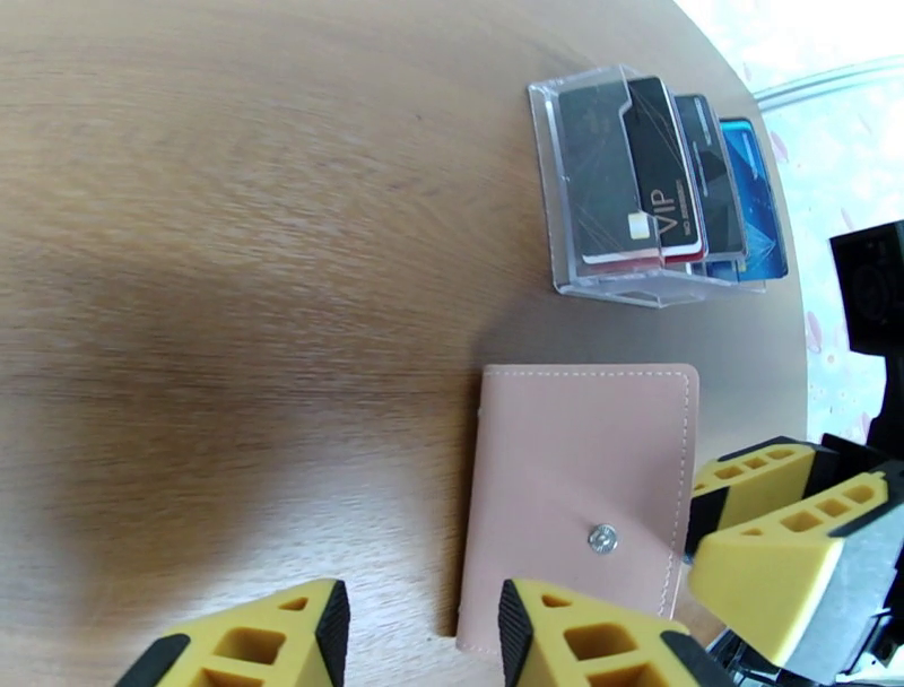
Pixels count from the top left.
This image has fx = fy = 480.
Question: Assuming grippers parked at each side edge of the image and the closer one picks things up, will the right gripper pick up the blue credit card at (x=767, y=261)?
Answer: yes

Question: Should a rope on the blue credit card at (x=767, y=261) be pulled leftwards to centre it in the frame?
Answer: yes

